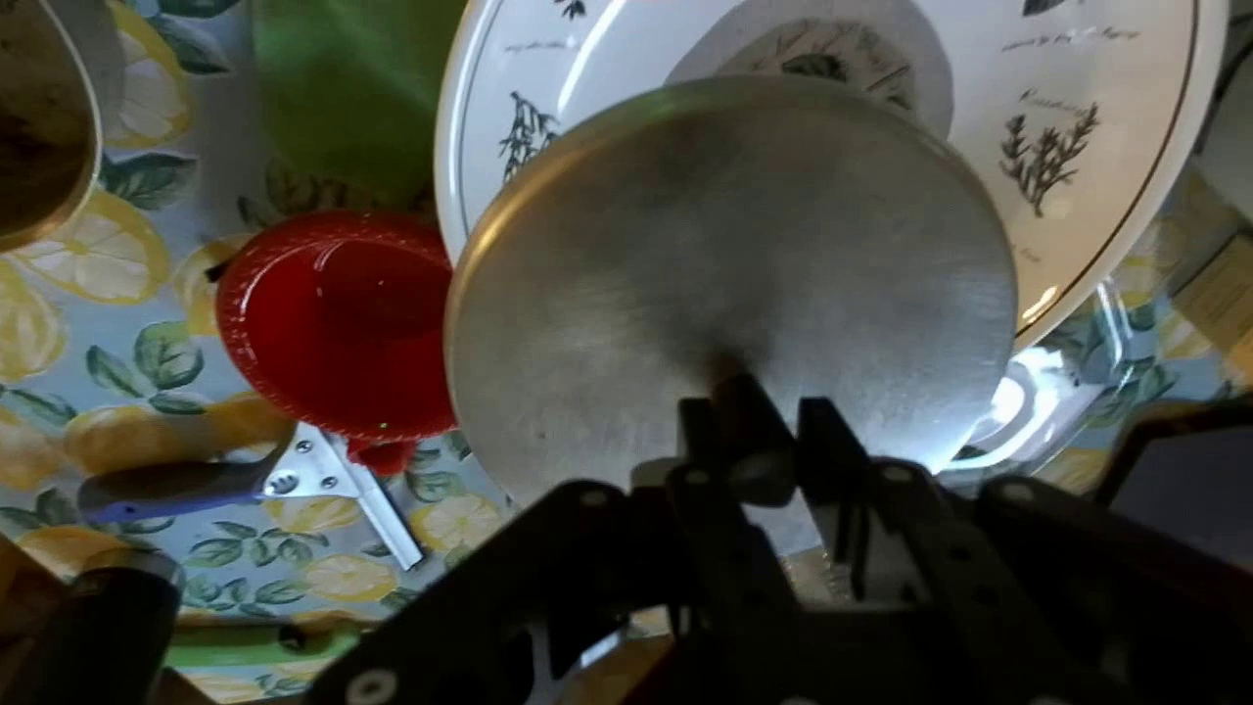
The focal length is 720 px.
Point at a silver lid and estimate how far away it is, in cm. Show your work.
Location: (666, 246)
Opposite edges: (447, 307), (1009, 253)
Size in the image = sqrt((1009 - 447)^2 + (307 - 253)^2) = 565 px
Physical size: about 13.2 cm
Depth = focal length * physical size / size in the image = 720 * 13.2 / 565 = 16.8 cm
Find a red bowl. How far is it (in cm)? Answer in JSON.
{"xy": [343, 323], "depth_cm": 41.4}
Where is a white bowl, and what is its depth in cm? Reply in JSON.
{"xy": [1067, 225], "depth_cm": 36.3}
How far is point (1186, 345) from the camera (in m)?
0.507
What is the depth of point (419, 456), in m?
0.501
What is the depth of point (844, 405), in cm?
18.6
